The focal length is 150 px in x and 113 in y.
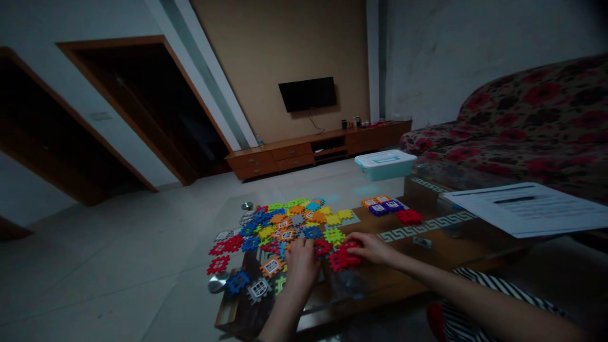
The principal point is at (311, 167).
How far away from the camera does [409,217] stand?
45.4 cm

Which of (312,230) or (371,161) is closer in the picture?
(312,230)

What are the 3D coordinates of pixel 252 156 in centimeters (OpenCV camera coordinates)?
(-72.9, -18.7, 186.2)

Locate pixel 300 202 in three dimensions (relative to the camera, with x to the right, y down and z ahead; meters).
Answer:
(-0.050, 0.192, 0.646)

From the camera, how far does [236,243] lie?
495 millimetres

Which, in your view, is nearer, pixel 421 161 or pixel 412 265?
pixel 412 265

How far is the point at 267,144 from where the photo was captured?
2.211 meters

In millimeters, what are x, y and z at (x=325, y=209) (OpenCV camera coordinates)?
(51, 209, 576)

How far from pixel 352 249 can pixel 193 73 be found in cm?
227.9

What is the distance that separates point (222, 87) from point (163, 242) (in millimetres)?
1999

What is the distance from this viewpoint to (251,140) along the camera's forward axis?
2111 millimetres

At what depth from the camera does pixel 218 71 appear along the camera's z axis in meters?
1.583

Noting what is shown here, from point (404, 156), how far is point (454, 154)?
590mm

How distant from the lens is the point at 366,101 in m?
2.377

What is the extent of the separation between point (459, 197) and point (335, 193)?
726 millimetres

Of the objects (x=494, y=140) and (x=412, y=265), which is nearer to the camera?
(x=412, y=265)

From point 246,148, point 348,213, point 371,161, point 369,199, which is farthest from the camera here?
point 246,148

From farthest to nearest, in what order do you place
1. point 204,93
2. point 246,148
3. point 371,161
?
point 246,148 → point 204,93 → point 371,161

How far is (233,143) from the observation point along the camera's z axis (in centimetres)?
209.4

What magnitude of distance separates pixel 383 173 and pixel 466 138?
3.572 feet

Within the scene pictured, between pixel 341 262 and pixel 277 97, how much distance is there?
2.222 metres

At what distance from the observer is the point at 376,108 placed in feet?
7.839

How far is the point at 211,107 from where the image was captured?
173.7cm
